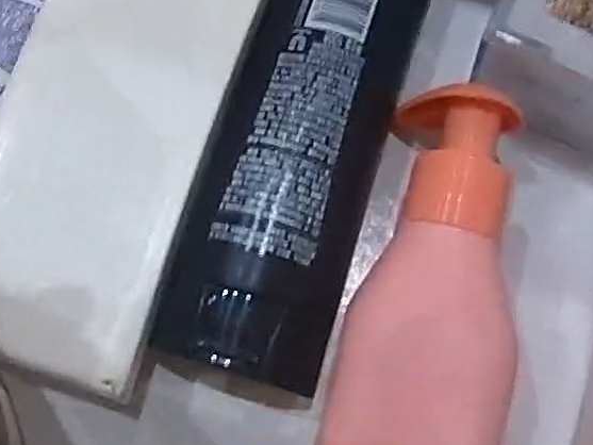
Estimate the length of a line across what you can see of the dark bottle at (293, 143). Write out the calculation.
True size ≈ 4.5 cm
Edges: (217, 121), (376, 168)
Size in the image = √((376 - 217)² + (168 - 121)²) = 166 px
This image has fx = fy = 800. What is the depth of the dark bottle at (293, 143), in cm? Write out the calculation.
Distance = focal length · true size / size in the image = 800 · 4.5 / 166 = 21.7 cm
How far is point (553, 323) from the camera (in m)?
0.237
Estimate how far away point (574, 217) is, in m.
0.237
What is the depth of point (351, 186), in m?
0.214
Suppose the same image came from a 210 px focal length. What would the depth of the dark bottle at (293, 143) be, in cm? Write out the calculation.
Distance = focal length · true size / size in the image = 210 · 4.5 / 166 = 5.7 cm
